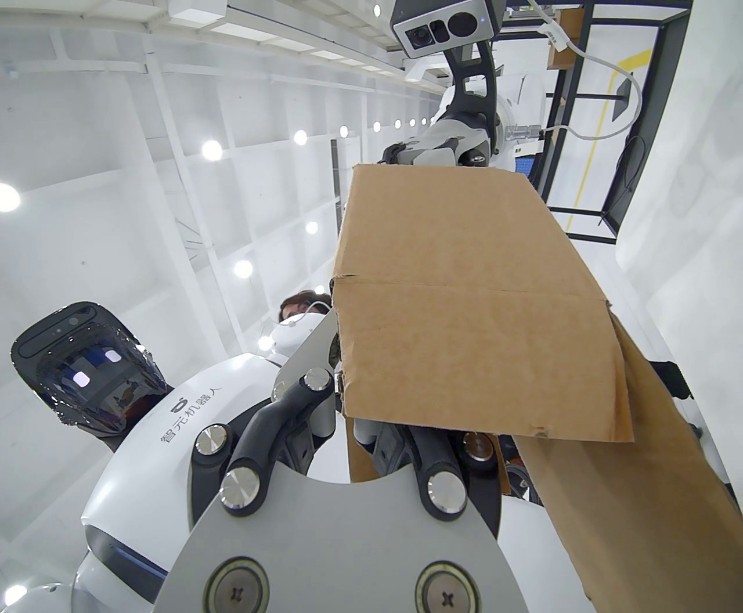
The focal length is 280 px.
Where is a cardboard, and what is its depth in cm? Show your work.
Location: (473, 318)
Edges: (333, 294), (607, 307)
Apparent span = sqrt((607 - 333)^2 + (307 - 294)^2) = 274 px
Actual span ≈ 7.3 cm
Depth = focal length * actual span / apparent span = 280 * 7.3 / 274 = 7.5 cm
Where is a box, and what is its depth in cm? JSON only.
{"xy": [444, 258], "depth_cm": 7.9}
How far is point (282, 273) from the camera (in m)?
4.87
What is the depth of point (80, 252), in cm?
269.0
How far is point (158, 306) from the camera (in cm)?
331.7
